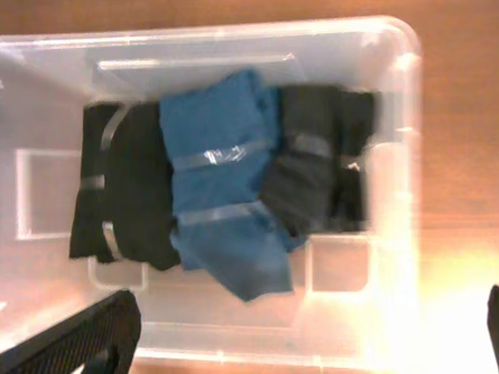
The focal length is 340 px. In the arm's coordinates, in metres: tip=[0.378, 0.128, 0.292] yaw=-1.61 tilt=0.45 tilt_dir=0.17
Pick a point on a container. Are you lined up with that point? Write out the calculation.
Container: at (337, 325)
Where the gripper would land: (325, 222)
Offset right in the picture ≈ 0.013 m
Offset up in the picture ≈ -0.106 m
Picture right, in the arm's axes = (cos(yaw), sin(yaw)) = (cos(-1.61), sin(-1.61)) = (-0.039, -0.999)
Picture up, in the arm's axes = (-sin(yaw), cos(yaw)) = (0.999, -0.039)
Move = offset right · picture right + offset up · picture up = 0.013 · (-0.039, -0.999) + (-0.106) · (0.999, -0.039) = (-0.106, -0.009) m
Goal = tip + move = (0.378, 0.128) + (-0.106, -0.009) = (0.272, 0.119) m
Distance to move = √((-0.106)² + (-0.009)²) = 0.106 m
Lined up (within 0.02 m)? 0.106 ≥ 0.02, so no
